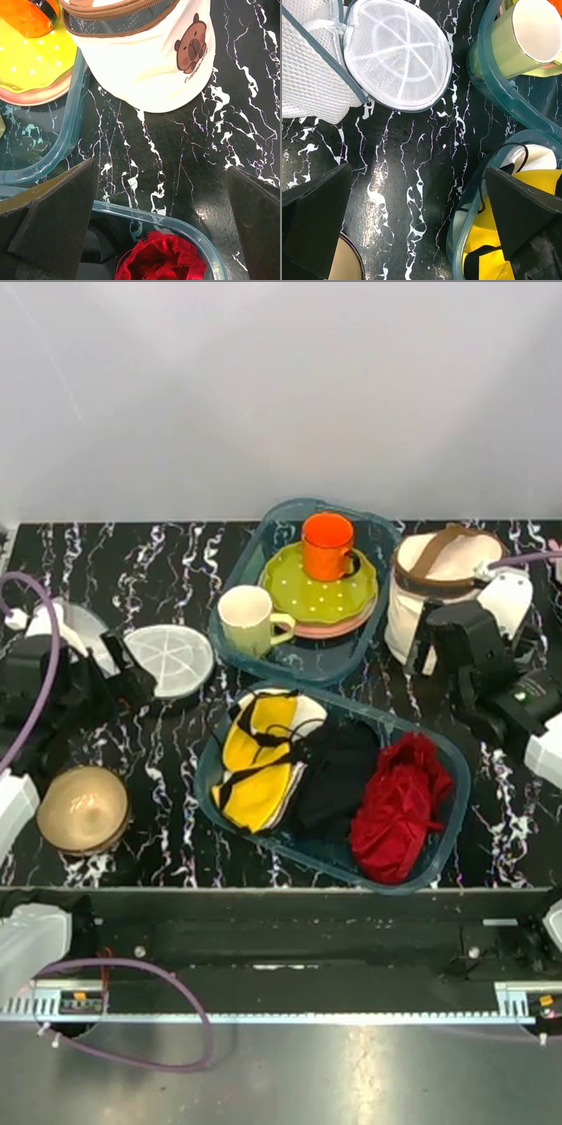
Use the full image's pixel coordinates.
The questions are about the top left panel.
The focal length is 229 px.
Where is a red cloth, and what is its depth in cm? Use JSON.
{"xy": [160, 257], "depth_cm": 26.4}
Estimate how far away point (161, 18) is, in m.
0.18
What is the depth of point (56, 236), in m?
0.10
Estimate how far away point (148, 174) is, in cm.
34.8
